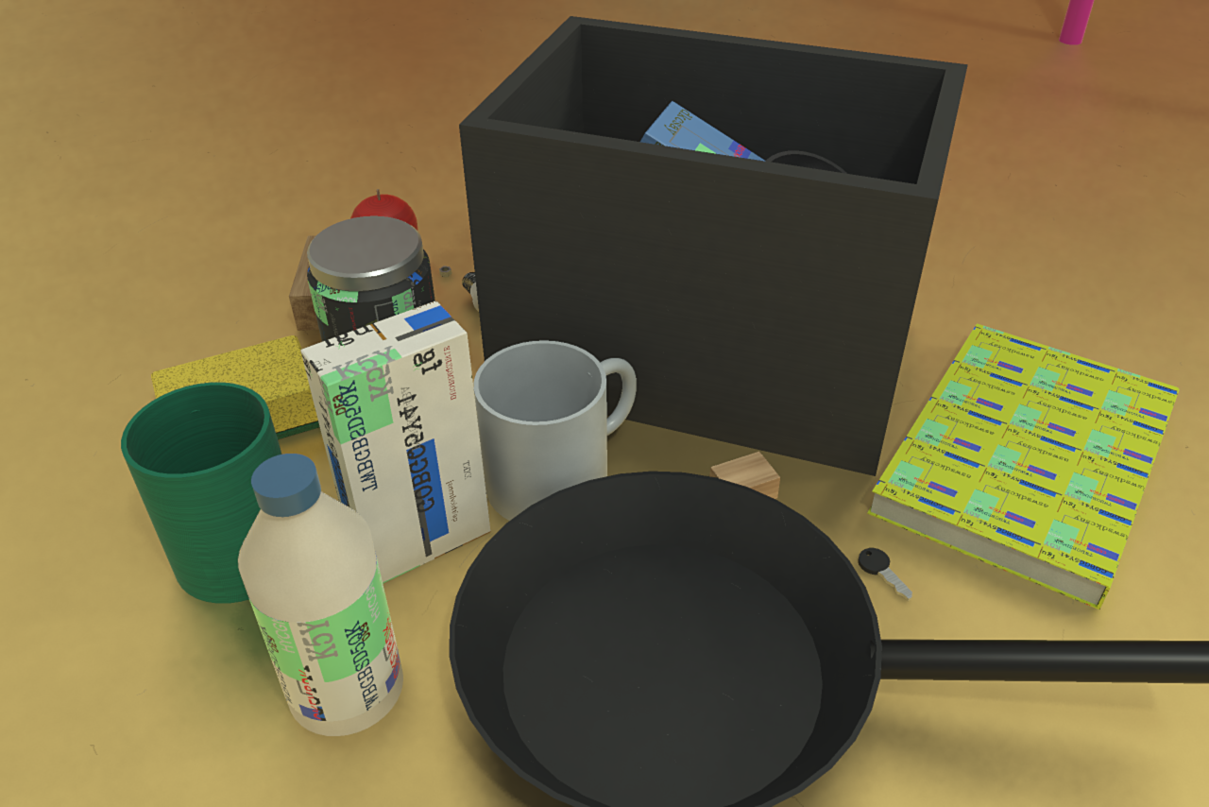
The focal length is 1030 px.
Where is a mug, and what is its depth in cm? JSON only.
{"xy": [208, 499], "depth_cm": 59.0}
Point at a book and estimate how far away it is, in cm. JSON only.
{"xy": [1030, 462], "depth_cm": 70.6}
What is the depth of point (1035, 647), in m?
0.546
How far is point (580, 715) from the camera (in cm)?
58.1
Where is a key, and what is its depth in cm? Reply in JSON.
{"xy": [882, 569], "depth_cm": 66.0}
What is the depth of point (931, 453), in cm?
71.4
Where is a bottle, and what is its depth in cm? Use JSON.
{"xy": [319, 601], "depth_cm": 50.3}
